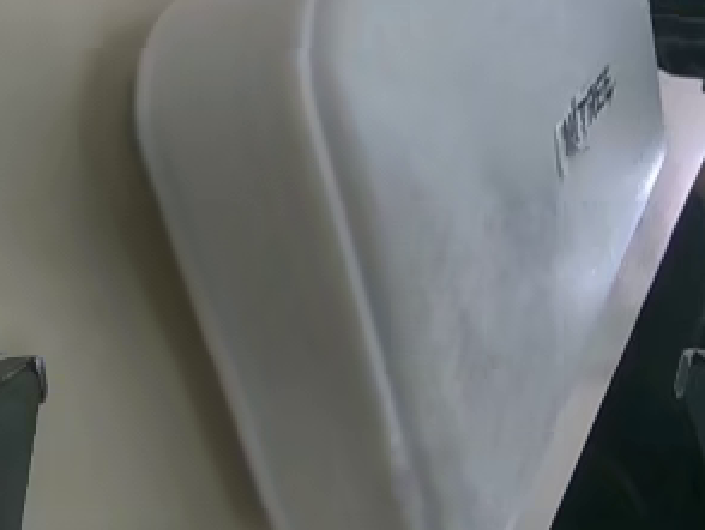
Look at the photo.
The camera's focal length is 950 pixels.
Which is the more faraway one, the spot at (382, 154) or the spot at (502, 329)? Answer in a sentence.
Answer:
The spot at (502, 329) is further away.
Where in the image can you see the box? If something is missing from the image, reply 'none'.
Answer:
(449, 221)
